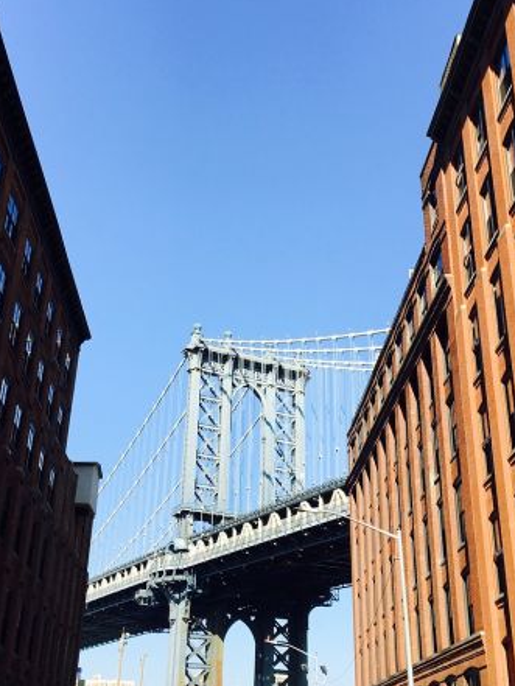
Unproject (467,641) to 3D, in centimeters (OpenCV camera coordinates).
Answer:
(747, 1061, 3370)

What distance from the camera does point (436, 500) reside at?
40.6 meters

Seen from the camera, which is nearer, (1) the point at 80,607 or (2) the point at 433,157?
(2) the point at 433,157

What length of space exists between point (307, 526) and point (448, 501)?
138 feet

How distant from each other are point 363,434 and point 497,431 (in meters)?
31.5

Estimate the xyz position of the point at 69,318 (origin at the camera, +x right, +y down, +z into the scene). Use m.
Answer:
(-10.80, -1.44, 53.68)

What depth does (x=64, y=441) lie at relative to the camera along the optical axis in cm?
5363

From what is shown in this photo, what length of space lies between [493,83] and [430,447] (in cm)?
1635

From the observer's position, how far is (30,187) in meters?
41.7

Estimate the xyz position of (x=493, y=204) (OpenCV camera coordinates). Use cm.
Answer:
(859, -503, 3380)

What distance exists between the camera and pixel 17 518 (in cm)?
4215

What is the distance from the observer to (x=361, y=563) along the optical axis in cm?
6117

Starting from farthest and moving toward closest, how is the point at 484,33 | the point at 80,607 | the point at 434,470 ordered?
the point at 80,607, the point at 434,470, the point at 484,33

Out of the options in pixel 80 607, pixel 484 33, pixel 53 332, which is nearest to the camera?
pixel 484 33

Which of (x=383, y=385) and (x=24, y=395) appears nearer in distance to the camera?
(x=24, y=395)

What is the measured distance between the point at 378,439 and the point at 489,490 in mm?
23188

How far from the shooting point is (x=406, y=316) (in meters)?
49.0

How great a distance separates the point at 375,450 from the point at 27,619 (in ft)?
75.8

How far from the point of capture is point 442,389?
40284mm

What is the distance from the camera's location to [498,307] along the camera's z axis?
110 feet

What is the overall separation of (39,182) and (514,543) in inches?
1006

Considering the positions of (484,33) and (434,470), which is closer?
(484,33)

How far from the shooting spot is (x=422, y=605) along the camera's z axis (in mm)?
42277
